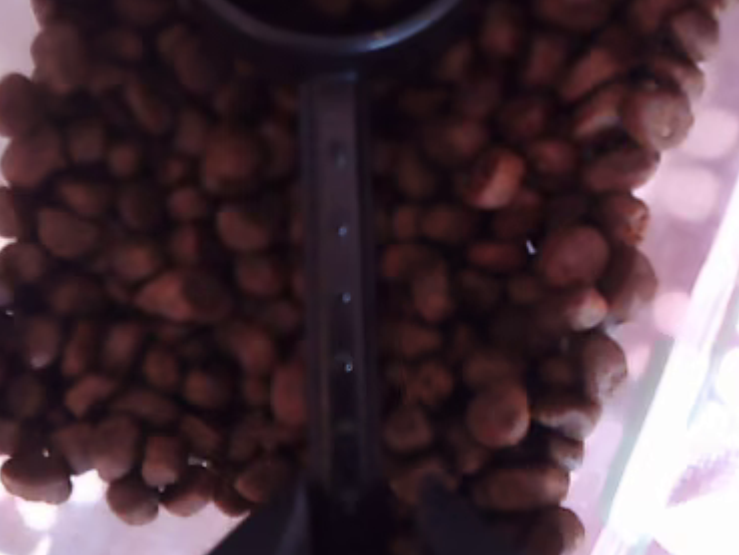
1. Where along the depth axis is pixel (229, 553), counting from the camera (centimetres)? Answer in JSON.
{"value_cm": 10.2}
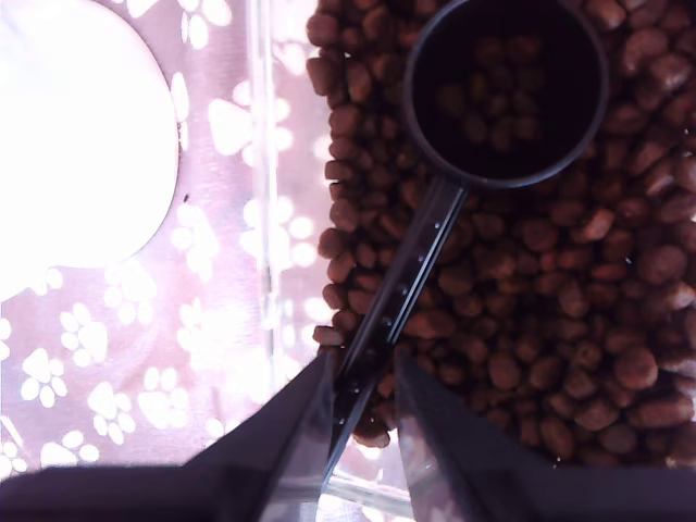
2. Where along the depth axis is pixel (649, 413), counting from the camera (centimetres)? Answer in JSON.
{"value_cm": 11.5}
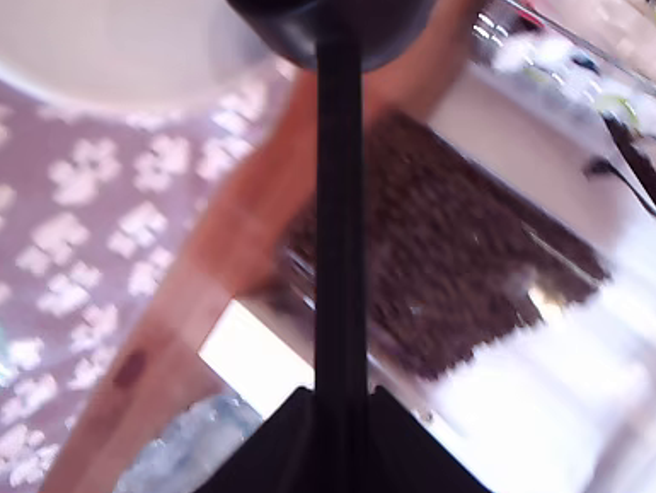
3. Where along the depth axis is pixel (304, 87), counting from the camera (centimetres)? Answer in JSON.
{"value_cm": 42.2}
